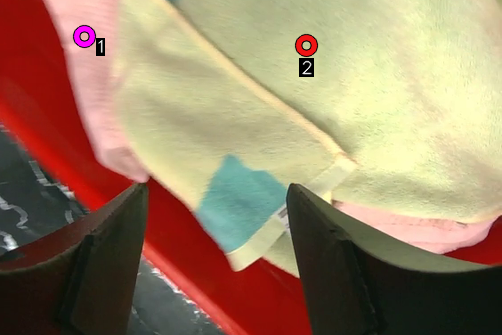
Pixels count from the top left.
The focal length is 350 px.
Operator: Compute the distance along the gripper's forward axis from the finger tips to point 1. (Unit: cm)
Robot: 14.7
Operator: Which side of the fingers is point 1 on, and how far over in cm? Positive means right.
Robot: -9.9
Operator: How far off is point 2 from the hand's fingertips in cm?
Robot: 10.6
